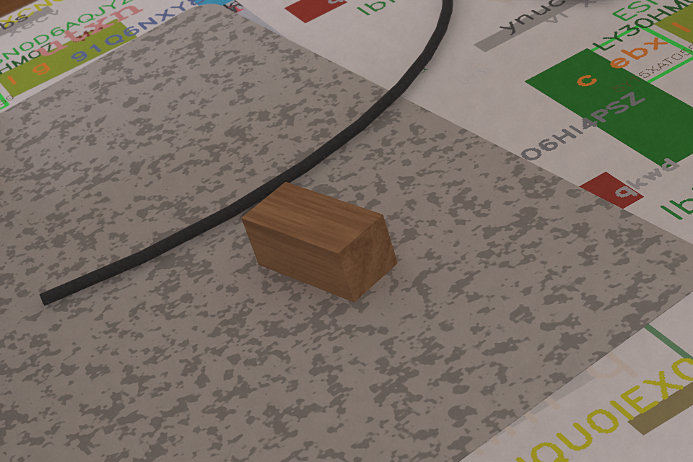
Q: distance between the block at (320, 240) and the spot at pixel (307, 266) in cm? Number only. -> 1.6
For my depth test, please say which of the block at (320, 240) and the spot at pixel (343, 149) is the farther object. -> spot at pixel (343, 149)
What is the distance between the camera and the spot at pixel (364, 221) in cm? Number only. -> 57.3
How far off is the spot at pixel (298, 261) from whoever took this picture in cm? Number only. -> 58.6
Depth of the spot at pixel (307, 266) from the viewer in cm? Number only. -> 58.3
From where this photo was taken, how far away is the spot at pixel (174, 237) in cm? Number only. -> 63.2
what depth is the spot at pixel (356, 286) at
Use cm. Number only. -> 57.4
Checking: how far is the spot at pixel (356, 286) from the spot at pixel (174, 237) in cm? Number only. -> 9.5
